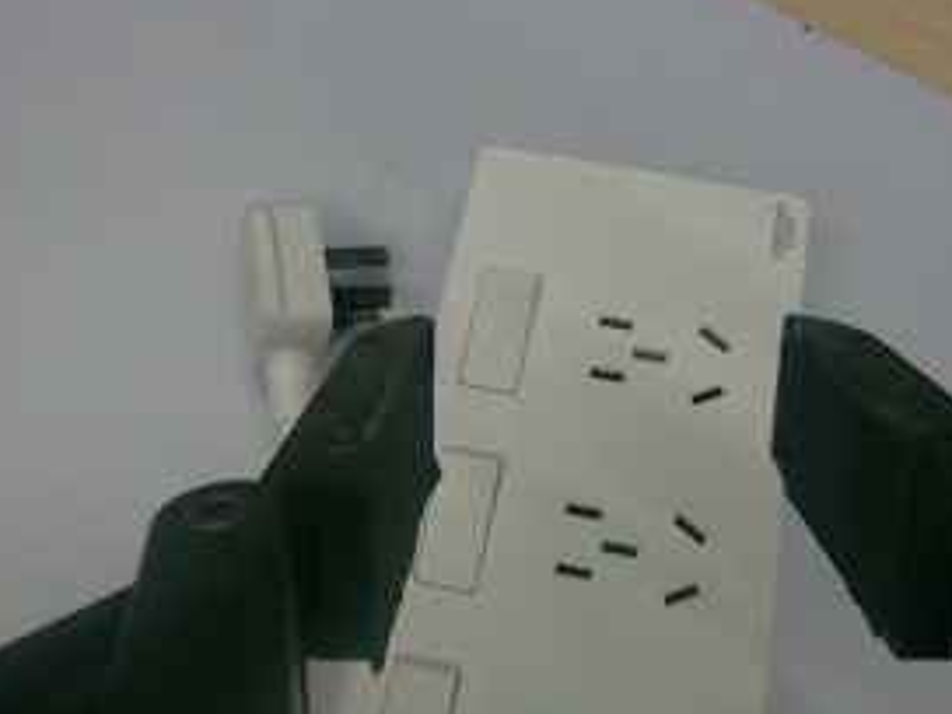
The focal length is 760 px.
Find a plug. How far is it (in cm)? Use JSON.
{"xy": [320, 288], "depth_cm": 17.5}
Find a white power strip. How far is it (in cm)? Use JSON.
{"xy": [586, 614], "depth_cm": 15.8}
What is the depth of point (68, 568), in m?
0.186
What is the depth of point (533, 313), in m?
0.179
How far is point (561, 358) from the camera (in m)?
0.175
